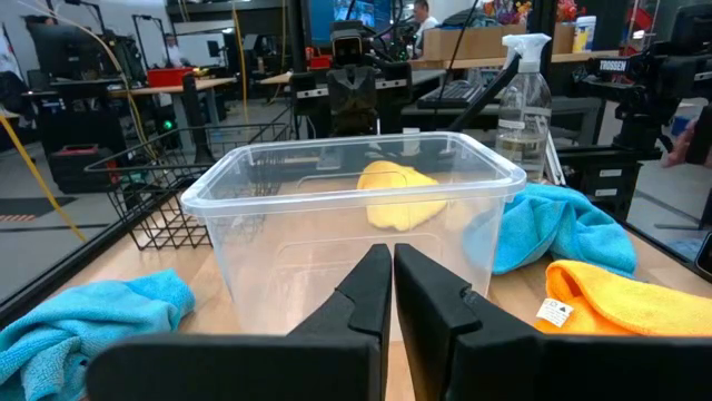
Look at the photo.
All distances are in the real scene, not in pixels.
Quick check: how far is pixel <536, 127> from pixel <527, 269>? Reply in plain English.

That's roughly 31.4cm.

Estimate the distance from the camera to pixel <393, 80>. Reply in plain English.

Close to 56.5cm.

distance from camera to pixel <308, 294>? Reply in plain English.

That's 27.9cm.

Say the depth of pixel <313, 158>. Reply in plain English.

Approximately 41.2cm.

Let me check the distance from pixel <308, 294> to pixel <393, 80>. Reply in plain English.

About 40.0cm.

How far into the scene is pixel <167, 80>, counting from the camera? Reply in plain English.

It's 445.9cm away.

